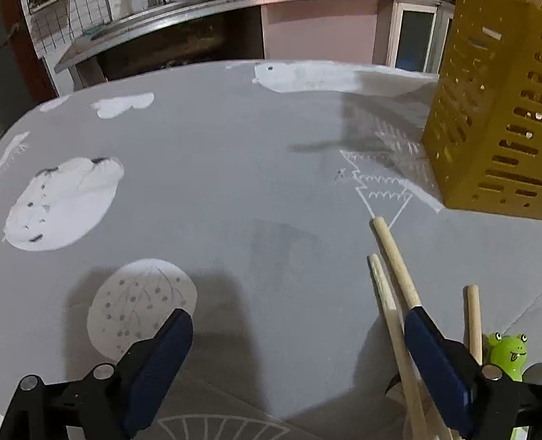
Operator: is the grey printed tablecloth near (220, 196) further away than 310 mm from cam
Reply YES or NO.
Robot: NO
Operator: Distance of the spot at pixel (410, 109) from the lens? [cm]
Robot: The estimated depth of the spot at pixel (410, 109) from the camera is 22.0 cm.
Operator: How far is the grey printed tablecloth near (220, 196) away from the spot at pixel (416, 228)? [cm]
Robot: Going straight from the grey printed tablecloth near (220, 196) to the spot at pixel (416, 228) covers 11.2 cm.
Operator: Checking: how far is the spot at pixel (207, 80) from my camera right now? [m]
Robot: From where the picture was taken, the spot at pixel (207, 80) is about 0.269 m away.
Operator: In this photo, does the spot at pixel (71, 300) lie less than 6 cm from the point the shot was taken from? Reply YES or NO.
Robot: NO
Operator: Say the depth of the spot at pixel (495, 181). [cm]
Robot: In camera coordinates, the spot at pixel (495, 181) has a depth of 13.3 cm.
